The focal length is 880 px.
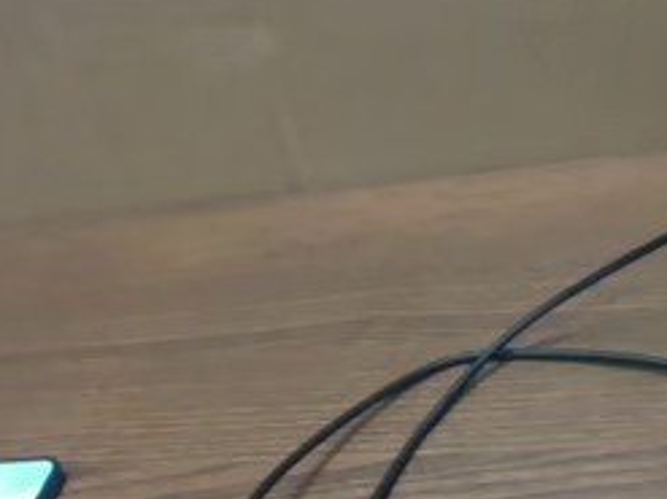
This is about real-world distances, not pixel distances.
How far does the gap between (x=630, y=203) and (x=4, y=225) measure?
47.4 cm

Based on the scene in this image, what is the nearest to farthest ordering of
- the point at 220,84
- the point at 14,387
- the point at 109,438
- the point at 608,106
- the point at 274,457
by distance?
the point at 274,457 → the point at 109,438 → the point at 14,387 → the point at 608,106 → the point at 220,84

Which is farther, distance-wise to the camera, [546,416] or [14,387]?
[14,387]

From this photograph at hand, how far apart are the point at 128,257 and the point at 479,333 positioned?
0.271m

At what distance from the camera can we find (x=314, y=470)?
386mm

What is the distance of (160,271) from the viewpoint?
578 mm

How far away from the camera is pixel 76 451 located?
441mm

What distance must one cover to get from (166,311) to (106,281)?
7.3cm

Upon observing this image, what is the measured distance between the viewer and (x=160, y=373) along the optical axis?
479 mm

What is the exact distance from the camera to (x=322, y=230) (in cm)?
57.0

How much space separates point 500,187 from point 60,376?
0.939 ft

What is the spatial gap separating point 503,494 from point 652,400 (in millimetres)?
79

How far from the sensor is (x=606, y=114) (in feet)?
1.781

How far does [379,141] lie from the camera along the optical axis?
0.592 meters

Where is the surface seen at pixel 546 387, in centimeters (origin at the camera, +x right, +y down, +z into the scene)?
(9.7, 6.2, 39.1)

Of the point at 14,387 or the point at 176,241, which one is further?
the point at 176,241

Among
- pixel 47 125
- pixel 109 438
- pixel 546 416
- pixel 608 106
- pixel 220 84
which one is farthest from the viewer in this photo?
pixel 47 125

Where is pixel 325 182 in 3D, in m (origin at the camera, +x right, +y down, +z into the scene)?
(-0.004, -0.048, 0.618)

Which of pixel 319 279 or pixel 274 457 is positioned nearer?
pixel 274 457

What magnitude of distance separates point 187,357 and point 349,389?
0.104 metres

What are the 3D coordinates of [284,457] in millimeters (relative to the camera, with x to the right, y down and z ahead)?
(-21, 93, 399)

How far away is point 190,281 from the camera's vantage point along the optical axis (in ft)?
1.829

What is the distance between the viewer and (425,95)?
1.856 feet
